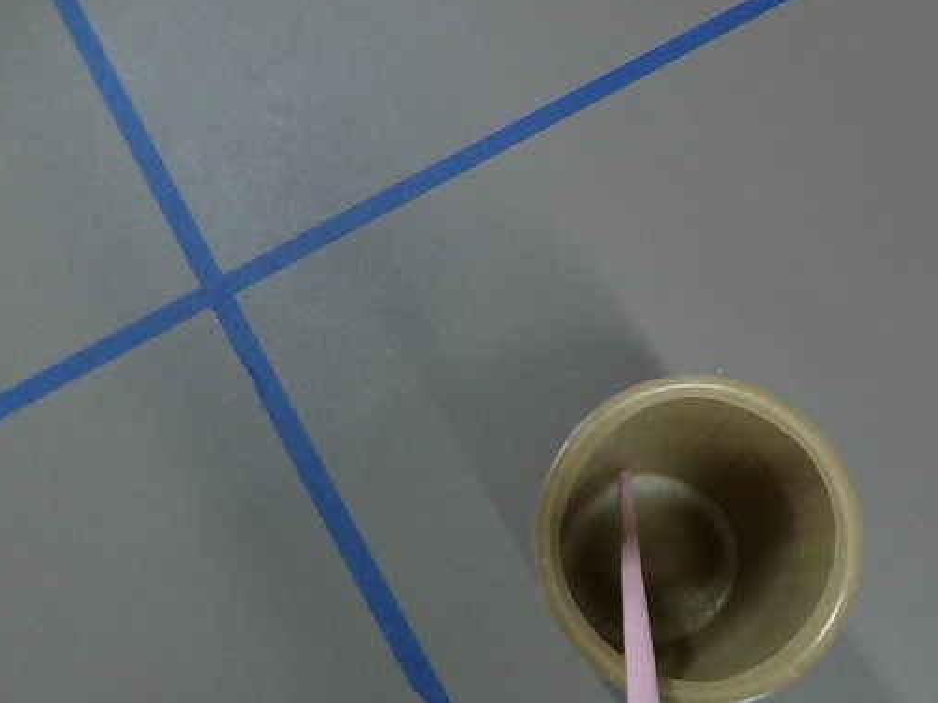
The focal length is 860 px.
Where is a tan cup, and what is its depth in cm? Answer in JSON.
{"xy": [832, 545], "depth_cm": 22.2}
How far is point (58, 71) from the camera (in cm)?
39.0
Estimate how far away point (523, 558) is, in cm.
33.7
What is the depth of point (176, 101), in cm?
38.8
